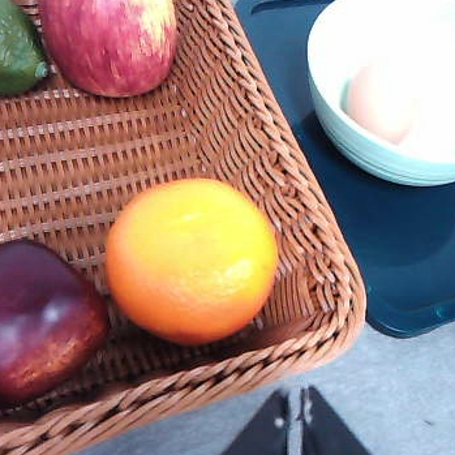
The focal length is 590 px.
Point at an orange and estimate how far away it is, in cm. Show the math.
Pixel: (193, 252)
Edges: (106, 261), (277, 261)
Span in the image = 277 - 106 = 171 px
True span ≈ 7.3 cm
Distance = focal length · true span / span in the image = 590 · 7.3 / 171 = 25.2 cm
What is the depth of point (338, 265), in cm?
26.2
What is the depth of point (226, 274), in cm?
24.4
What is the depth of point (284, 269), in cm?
28.6
